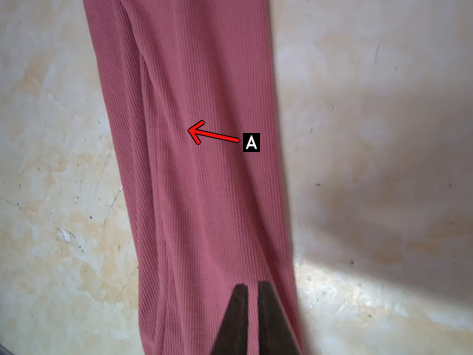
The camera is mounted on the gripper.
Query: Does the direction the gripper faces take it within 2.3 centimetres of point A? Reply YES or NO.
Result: NO
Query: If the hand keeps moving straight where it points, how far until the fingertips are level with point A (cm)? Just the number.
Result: 8.0
